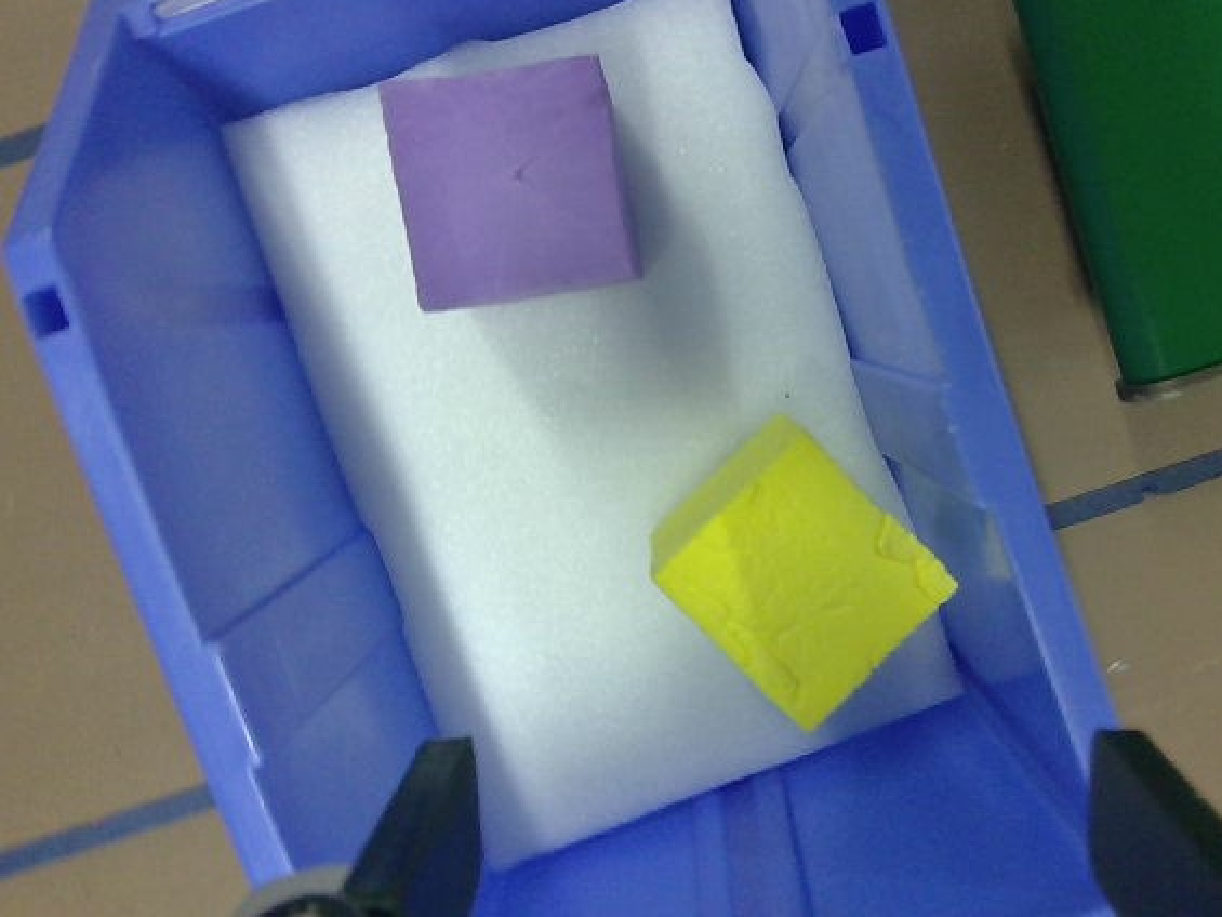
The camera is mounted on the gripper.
Tell me how wide the purple block at pixel x=513, y=178 is.
a) 1.9 cm b) 1.1 cm c) 3.3 cm d) 5.7 cm
-> d
I'd like the distance from the camera to the yellow block at pixel x=801, y=567.
a) 27.1 cm b) 18.6 cm c) 39.5 cm
-> a
From where this photo was taken, how far away is the purple block at pixel x=513, y=178?
a) 26.3 cm b) 13.5 cm
-> a
How far apart, point to point, are the yellow block at pixel x=801, y=567 and the purple block at pixel x=513, y=178?
a) 12.9 cm b) 7.8 cm
-> a
